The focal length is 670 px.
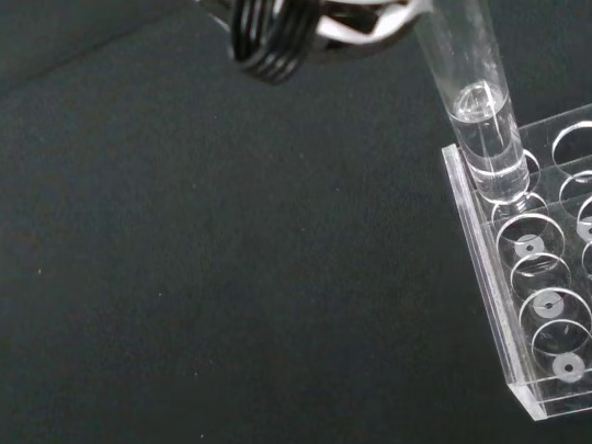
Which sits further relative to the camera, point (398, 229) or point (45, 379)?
point (45, 379)

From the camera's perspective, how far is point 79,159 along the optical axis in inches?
15.65

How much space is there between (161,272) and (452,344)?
0.499ft

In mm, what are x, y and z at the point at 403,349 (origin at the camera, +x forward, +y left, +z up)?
(277, -45, -53)

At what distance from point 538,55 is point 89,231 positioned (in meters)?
0.248

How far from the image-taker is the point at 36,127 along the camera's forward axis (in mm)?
424

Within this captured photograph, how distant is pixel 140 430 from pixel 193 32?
0.225 m

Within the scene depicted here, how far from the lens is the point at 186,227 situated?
34.7 centimetres

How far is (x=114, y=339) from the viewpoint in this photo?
0.340 meters

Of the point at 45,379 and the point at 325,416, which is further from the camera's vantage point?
the point at 45,379

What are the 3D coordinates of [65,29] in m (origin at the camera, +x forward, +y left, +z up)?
(0.448, 0.153, 0.129)

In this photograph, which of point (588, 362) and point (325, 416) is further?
point (325, 416)

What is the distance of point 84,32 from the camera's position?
0.438 m

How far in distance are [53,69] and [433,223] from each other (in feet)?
0.919

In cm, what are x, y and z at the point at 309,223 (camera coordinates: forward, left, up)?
(31.8, -0.7, -0.1)

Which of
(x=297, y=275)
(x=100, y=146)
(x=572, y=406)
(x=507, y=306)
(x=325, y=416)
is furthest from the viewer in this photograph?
(x=100, y=146)

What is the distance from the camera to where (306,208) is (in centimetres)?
32.1

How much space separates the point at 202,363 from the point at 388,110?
149 mm

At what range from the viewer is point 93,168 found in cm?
39.0

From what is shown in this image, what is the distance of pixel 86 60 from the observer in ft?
1.402

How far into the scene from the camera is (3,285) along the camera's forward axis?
38.6cm

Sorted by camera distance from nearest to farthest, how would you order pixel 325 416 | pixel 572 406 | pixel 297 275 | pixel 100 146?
pixel 572 406
pixel 325 416
pixel 297 275
pixel 100 146

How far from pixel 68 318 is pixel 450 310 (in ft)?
0.661
